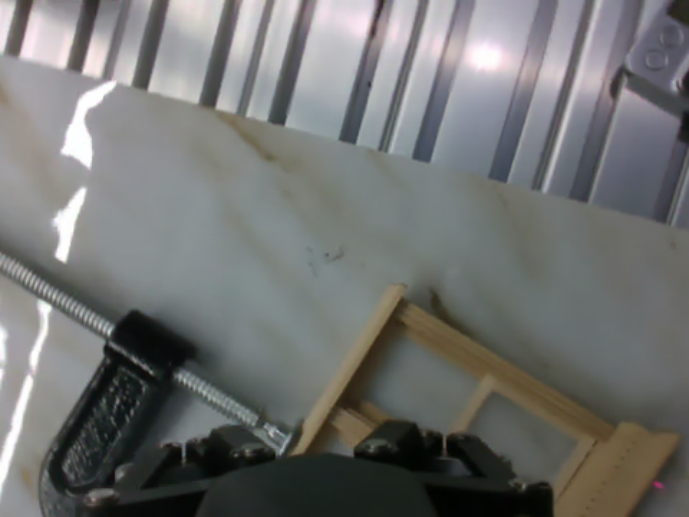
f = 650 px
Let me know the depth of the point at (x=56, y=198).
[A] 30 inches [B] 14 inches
B

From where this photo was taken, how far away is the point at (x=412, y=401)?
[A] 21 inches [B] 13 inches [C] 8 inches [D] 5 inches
B

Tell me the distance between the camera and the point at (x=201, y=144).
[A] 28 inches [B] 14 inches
B

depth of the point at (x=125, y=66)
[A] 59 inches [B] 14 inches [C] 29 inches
B

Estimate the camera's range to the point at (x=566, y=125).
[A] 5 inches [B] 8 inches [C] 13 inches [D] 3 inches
C

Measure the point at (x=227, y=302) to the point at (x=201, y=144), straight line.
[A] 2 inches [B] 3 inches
B

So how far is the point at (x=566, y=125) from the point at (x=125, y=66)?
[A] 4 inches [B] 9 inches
B

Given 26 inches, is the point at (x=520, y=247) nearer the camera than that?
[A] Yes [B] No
A

